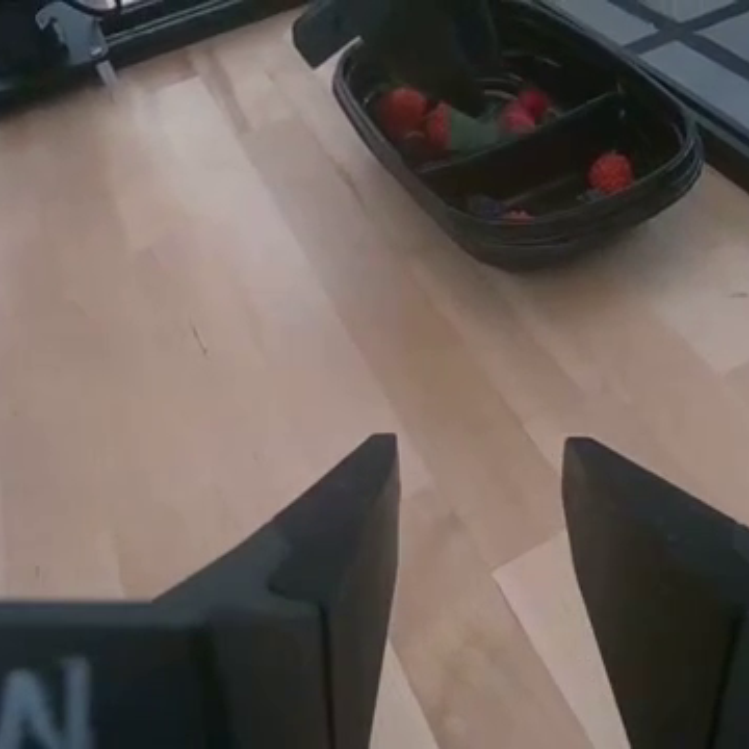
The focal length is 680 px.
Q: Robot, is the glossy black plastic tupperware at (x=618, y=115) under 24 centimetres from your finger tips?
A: Nope.
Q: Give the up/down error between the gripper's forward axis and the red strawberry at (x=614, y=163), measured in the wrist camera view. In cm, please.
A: Up: 3.4 centimetres.
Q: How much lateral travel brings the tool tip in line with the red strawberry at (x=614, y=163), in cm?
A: Right: 10.0 centimetres.
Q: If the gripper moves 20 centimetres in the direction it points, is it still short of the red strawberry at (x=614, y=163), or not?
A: Yep.
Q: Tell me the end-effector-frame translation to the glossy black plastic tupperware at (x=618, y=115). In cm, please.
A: Right: 10.7 centimetres / up: 6.0 centimetres / forward: 33.3 centimetres.
